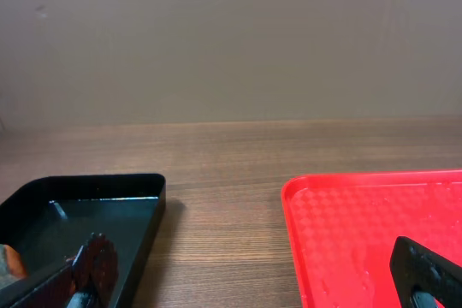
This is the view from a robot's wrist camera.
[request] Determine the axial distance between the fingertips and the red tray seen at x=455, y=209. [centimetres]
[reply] Approx. 21.9 centimetres
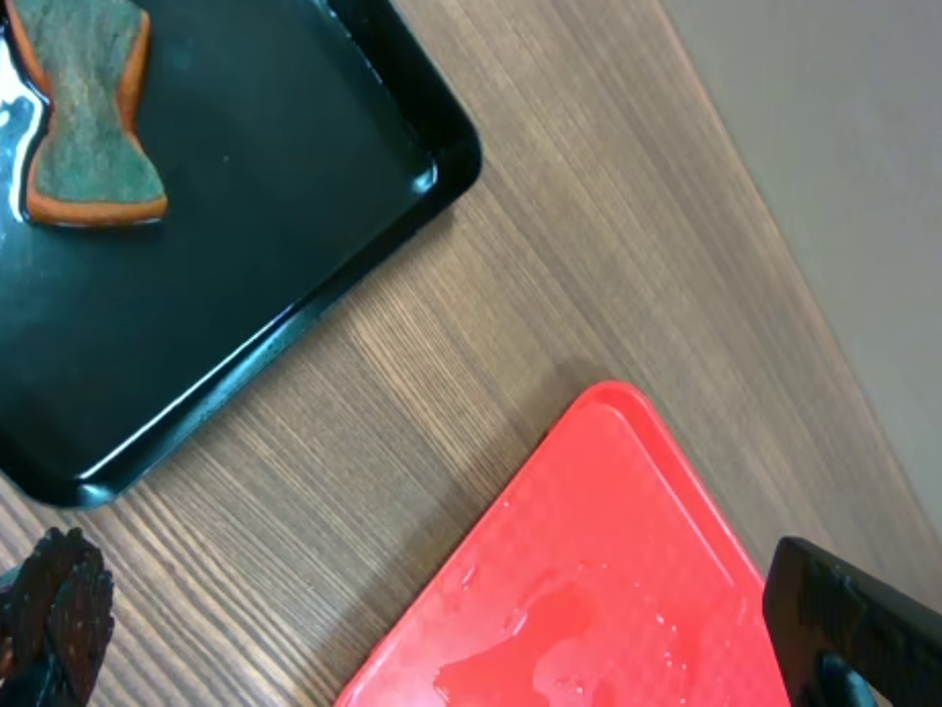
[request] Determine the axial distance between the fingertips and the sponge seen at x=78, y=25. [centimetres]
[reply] Approx. 23.0 centimetres
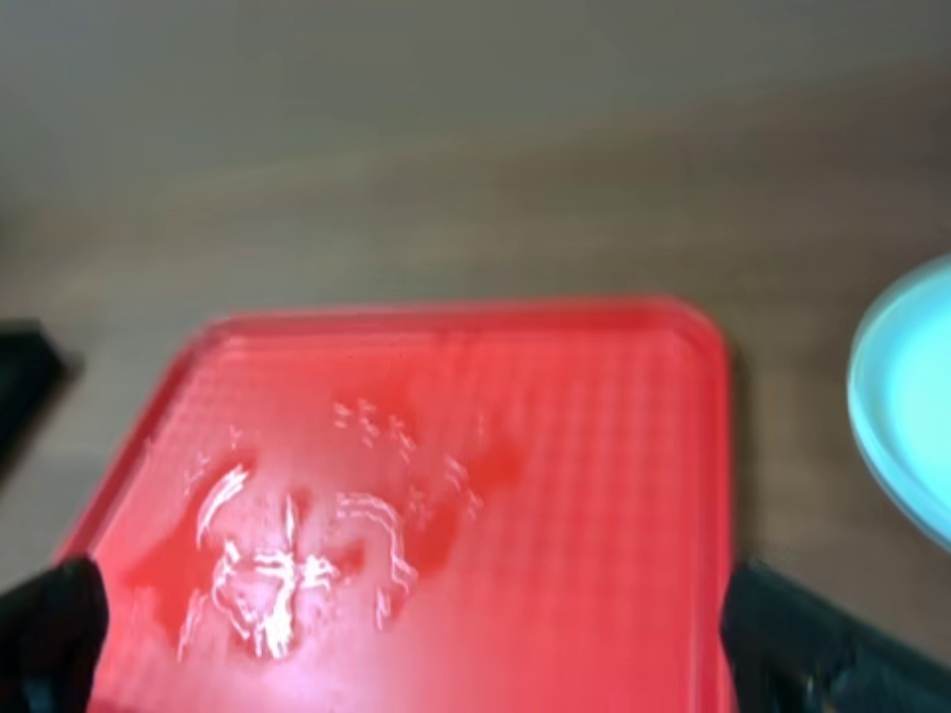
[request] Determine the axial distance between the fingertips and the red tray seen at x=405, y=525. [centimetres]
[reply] Approx. 22.3 centimetres
